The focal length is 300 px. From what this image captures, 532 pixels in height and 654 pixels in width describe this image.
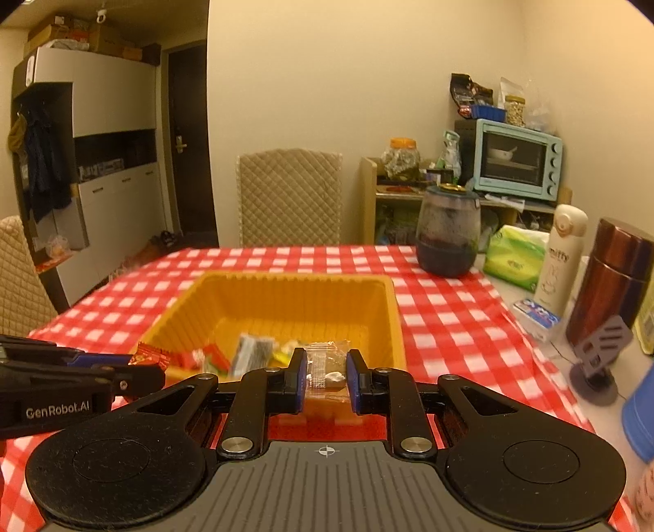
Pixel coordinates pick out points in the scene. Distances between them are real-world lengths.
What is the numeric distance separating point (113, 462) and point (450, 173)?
1.30 metres

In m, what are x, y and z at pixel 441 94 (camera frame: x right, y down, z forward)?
(0.538, -0.884, 1.168)

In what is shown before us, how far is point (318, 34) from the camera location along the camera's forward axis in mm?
1069

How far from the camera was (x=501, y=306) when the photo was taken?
17.04 inches

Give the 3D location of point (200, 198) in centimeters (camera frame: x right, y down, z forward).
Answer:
(-135.3, -89.5, 297.5)

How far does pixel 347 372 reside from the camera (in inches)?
4.64

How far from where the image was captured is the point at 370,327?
40.1cm

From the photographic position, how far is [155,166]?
260.2 centimetres

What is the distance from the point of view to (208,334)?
0.39 m

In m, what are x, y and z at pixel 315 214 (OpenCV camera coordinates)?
(-0.047, -0.274, 1.219)

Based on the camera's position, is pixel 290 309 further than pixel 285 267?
No

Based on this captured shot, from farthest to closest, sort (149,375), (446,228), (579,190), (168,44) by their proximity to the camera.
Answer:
(168,44), (579,190), (446,228), (149,375)

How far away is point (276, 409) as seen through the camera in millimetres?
88

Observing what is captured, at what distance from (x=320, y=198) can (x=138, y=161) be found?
237.4 cm

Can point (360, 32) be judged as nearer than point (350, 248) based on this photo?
No

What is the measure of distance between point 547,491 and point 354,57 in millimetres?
1523

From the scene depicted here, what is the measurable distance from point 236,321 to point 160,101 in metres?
3.12

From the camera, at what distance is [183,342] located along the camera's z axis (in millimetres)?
339

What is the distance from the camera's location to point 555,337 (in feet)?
1.21

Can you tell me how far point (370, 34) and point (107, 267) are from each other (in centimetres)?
245.1

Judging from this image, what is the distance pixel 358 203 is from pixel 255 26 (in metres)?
1.04

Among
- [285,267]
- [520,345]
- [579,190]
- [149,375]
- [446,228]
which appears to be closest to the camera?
[149,375]
